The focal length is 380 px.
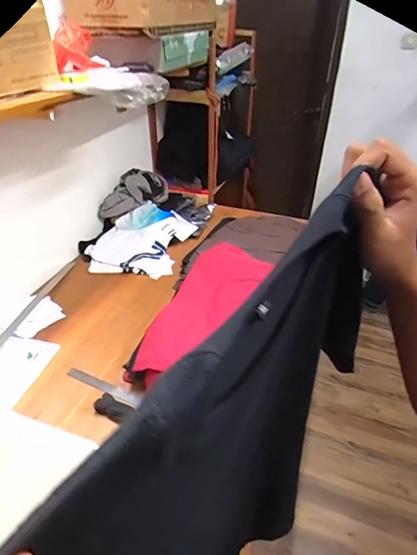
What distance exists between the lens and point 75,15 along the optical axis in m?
1.129

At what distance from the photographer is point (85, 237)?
60.58 inches

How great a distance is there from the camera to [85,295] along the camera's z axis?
127.8 centimetres

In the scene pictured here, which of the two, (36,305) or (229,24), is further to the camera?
(229,24)

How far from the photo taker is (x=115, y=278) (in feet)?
4.476

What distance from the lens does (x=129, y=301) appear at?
124.3cm

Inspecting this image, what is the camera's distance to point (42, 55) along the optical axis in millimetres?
819

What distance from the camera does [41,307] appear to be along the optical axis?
1.205 metres

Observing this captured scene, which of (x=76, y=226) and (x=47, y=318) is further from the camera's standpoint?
(x=76, y=226)

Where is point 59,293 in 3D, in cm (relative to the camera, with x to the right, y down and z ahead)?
(-51.4, 5.4, 129.7)

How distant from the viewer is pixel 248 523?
64.1 cm

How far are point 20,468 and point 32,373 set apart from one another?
30.8 centimetres

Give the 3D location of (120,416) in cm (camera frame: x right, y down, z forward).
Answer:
(-20.8, 33.0, 88.9)

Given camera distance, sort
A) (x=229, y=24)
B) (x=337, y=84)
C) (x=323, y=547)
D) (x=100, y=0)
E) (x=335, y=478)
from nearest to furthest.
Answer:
1. (x=100, y=0)
2. (x=323, y=547)
3. (x=335, y=478)
4. (x=229, y=24)
5. (x=337, y=84)

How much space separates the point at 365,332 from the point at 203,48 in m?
1.766

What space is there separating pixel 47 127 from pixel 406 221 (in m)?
1.366

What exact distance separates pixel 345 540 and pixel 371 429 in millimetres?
562

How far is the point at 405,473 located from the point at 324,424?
378 millimetres

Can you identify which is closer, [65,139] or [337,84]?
[65,139]

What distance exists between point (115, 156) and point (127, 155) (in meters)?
0.066

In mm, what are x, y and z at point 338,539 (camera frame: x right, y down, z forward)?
(491, 993, 1423)

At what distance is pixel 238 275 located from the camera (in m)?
1.202

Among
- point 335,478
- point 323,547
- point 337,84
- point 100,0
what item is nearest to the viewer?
point 100,0
